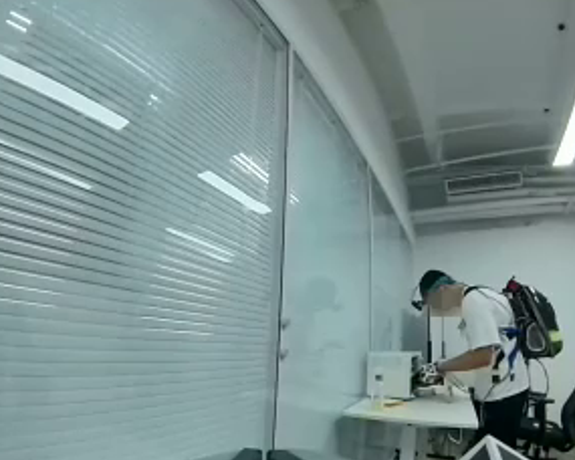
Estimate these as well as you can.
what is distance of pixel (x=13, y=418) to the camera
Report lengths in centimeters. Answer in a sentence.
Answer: The z-distance from the camera to pixel (x=13, y=418) is 27.1 centimeters.
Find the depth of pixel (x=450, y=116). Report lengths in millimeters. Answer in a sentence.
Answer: Pixel (x=450, y=116) is at a depth of 2976 millimeters.
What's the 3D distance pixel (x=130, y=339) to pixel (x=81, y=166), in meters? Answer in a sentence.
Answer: The estimated distance from pixel (x=81, y=166) to pixel (x=130, y=339) is 0.325 meters.
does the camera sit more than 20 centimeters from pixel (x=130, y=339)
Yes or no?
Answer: yes
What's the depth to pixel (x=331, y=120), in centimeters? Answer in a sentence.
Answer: Seen from the camera, pixel (x=331, y=120) lies at a depth of 168.9 centimeters.
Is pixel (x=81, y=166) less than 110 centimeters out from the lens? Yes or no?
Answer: yes
